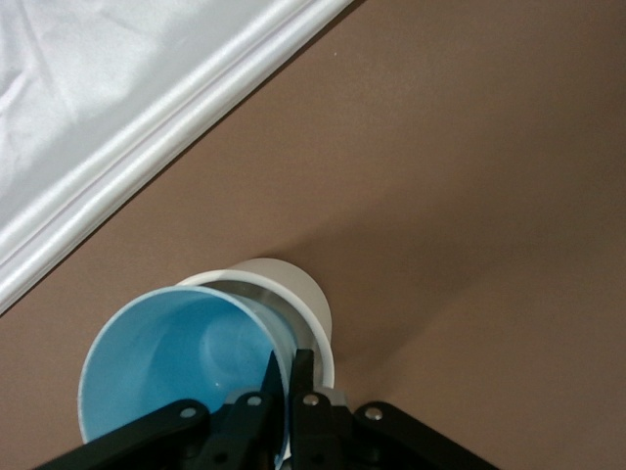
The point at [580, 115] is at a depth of 231 millimeters.
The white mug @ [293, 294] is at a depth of 174 millimeters.
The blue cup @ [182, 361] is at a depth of 185 millimeters.
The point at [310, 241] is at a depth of 250 millimeters.
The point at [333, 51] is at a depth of 240 millimeters.
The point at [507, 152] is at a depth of 236 millimeters.
